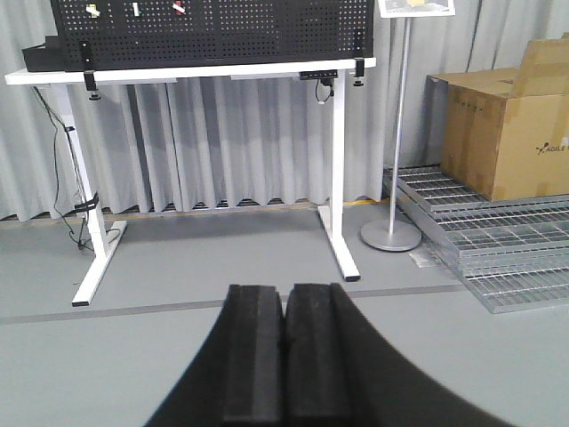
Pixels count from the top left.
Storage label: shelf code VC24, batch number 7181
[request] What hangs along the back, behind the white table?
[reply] Grey curtains
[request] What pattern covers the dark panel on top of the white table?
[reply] Small holes or dots
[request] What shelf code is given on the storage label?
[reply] VC24
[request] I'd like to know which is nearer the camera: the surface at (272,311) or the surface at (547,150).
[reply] the surface at (272,311)
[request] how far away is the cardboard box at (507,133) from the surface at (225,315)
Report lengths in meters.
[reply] approximately 1.93 m
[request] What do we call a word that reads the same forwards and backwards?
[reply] A palindrome
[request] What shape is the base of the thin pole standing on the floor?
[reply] Round
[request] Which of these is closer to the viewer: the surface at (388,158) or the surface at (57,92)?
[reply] the surface at (57,92)
